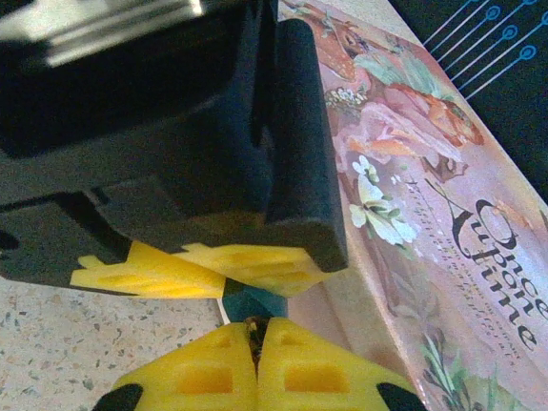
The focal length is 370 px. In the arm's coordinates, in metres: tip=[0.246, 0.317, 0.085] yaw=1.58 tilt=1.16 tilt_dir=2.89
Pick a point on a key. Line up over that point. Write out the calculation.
Key: pixel (253, 331)
Where the gripper would land: (257, 342)
Gap right in the picture ≈ -0.006 m
Gap up in the picture ≈ 0.000 m
Picture right, in the arm's axes = (cos(yaw), sin(yaw)) = (cos(1.58), sin(1.58)) = (-0.009, 1.000)
Picture up, in the arm's axes = (-sin(yaw), cos(yaw)) = (-1.000, -0.009)
Move = gap right × picture right + gap up × picture up = -0.006 × (-0.009, 1.000) + 0.000 × (-1.000, -0.009) = (0.000, -0.006) m
New position = tip + move = (0.246, 0.317) + (0.000, -0.006) = (0.246, 0.311) m
Distance to move = √(0.000² + (-0.006)²) = 0.006 m
Lined up to begin with (within 0.02 m)? 0.006 < 0.02, so yes
